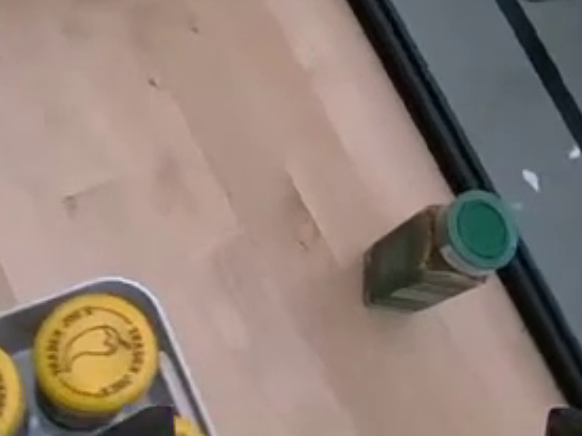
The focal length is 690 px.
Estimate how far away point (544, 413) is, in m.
0.49
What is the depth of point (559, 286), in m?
1.57
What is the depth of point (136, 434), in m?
0.09
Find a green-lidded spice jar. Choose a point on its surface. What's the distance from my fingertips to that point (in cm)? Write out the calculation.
Where the fingertips would meet: at (363, 434), depth ≈ 10.9 cm
Green-lidded spice jar: at (441, 255), depth ≈ 37.0 cm
Forward = object depth - fingertip depth = 37.0 - 10.9 = 26.1 cm
Right of the fingertips ≈ 6.7 cm
Down from the fingertips ≈ -5.2 cm
Total distance = √(forward² + right² + down²) = √(26.1² + 6.7² + (-5.2)²) = 27.4 cm
